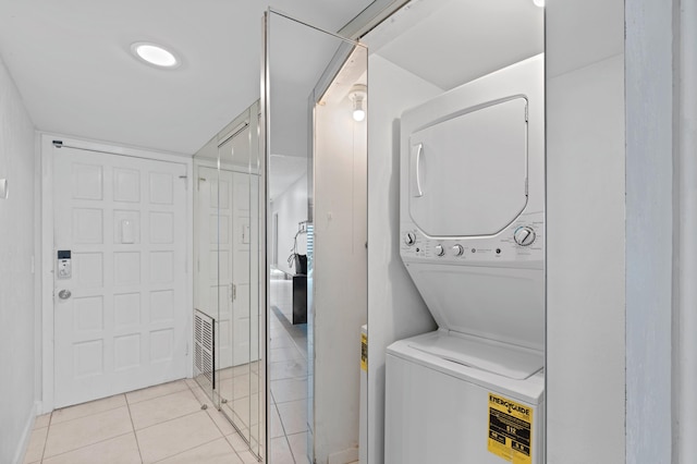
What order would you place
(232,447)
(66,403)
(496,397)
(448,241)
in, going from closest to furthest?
(496,397) → (448,241) → (232,447) → (66,403)

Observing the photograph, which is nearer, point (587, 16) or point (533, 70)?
point (587, 16)

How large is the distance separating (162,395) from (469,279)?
10.0ft

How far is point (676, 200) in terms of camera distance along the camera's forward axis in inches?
10.6

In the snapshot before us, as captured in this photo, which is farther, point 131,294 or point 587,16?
point 131,294

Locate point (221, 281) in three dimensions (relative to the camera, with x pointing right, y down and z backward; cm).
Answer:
(-108, 42, -290)

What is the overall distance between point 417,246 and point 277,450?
98 cm

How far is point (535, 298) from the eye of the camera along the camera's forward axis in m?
1.18

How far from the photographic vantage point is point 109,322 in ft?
10.1

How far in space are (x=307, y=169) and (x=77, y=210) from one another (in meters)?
2.69

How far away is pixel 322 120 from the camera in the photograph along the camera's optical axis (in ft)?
4.68

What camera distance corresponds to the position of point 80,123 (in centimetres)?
260

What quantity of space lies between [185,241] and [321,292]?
2.54 meters

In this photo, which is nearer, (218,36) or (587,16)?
(587,16)

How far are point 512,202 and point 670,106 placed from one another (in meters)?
0.93

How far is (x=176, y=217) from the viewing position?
3410mm

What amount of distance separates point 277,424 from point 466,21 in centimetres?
168

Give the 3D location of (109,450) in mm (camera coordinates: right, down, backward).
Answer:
(-1610, 1470, -2289)

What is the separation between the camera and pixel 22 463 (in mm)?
2145

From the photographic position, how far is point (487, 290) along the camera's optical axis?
1.30m

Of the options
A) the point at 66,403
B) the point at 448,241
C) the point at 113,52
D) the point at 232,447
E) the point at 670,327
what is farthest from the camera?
the point at 66,403

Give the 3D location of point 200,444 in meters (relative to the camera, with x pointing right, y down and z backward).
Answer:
(-1.01, 1.46, -2.34)

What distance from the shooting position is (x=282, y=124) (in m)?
1.30
